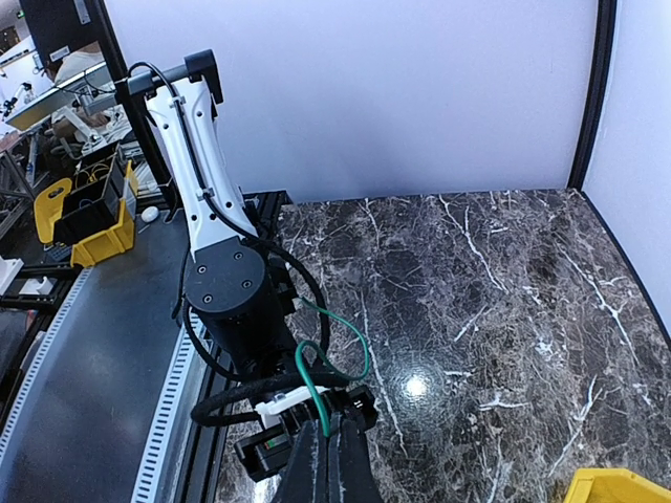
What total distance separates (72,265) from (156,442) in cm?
53.3

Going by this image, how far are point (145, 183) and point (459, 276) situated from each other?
0.92m

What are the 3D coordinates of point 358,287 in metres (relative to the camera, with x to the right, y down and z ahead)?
(0.054, 0.059, 0.598)

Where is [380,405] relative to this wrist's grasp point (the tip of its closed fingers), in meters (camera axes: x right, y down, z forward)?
(0.072, 0.151, 0.352)

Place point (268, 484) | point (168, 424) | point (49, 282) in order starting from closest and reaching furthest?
point (268, 484), point (168, 424), point (49, 282)

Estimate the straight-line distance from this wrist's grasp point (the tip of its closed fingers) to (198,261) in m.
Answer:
0.18

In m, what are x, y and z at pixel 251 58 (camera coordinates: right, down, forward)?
(-0.146, -0.379, 0.622)

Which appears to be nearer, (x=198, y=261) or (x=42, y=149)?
(x=198, y=261)

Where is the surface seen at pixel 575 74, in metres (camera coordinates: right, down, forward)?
(0.526, -0.375, 0.568)

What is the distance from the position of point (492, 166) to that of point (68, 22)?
3.492 feet

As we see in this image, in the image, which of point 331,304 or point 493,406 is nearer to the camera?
point 493,406

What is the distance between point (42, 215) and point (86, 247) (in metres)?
0.81

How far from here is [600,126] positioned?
601mm

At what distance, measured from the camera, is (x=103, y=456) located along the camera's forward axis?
16.38 inches

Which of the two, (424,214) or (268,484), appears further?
(424,214)

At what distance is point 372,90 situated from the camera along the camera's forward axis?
2.158 feet

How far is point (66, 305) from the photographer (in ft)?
2.19

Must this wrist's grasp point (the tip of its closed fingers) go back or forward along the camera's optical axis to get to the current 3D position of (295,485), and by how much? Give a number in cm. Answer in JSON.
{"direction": "back", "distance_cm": 3.1}

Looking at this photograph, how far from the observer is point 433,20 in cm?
54.5

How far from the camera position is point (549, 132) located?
26.47 inches

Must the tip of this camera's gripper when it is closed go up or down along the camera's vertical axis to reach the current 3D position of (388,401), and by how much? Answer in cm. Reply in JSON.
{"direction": "down", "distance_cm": 14.7}

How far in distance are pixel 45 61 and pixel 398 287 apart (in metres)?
0.94

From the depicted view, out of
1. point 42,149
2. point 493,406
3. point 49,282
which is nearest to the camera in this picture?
point 493,406

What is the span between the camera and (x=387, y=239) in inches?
26.44

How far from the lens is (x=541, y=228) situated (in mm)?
626

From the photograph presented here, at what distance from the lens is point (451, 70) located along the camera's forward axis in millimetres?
611

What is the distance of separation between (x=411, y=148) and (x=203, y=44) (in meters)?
0.48
